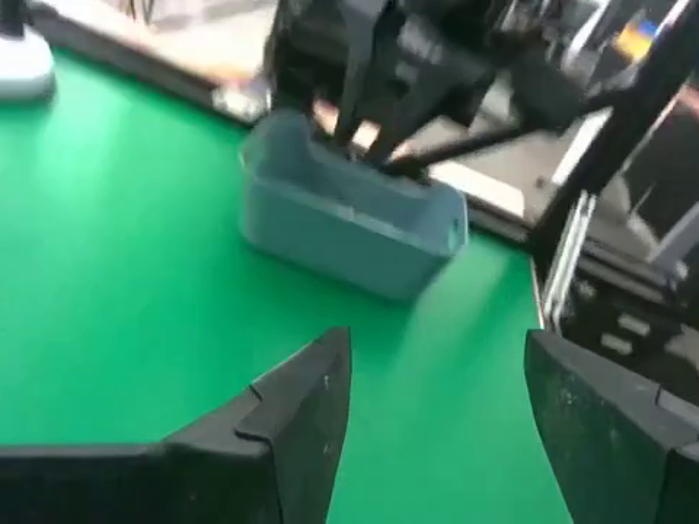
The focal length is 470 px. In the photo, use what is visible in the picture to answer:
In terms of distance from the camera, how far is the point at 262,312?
0.377m

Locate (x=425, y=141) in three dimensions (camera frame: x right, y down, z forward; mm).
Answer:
(95, -147, 571)

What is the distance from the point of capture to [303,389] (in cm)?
7.5

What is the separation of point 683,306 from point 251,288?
1.917ft

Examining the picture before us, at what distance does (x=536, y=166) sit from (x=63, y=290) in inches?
137.22

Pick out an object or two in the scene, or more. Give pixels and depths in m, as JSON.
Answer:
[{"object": "blue bin", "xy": [350, 219], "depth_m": 0.379}]

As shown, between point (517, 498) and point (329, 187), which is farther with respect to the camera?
point (329, 187)

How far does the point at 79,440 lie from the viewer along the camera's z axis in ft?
0.876

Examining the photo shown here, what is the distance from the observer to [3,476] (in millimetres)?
38

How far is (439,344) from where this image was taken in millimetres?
416

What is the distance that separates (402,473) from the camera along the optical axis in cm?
30.9

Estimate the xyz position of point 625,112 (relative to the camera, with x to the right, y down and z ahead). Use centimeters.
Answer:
(29.7, -16.1, 47.9)

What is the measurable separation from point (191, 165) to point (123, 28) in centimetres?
31.4

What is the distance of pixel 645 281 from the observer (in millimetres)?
642

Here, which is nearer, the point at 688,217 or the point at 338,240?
the point at 338,240

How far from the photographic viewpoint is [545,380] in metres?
0.090

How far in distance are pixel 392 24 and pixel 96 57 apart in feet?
1.525

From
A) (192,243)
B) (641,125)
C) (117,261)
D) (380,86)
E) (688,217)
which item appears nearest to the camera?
(380,86)
